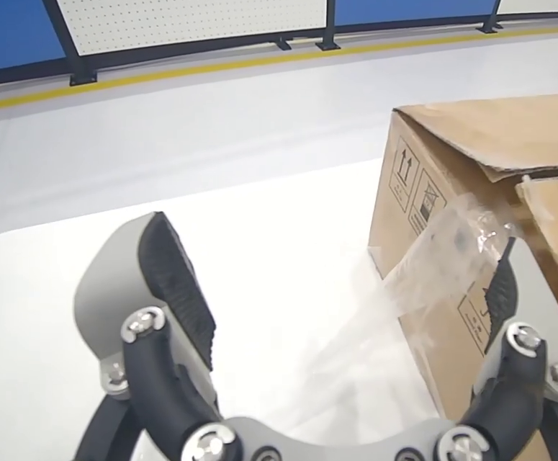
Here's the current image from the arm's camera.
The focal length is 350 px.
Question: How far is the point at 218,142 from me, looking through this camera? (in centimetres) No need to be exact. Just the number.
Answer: 157

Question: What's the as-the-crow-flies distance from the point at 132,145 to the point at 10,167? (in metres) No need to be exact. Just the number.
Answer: 0.46

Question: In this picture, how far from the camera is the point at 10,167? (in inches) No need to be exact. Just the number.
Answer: 59

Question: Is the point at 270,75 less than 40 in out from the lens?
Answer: no

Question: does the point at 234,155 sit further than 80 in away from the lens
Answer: no

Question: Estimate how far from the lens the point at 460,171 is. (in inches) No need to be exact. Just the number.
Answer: 8

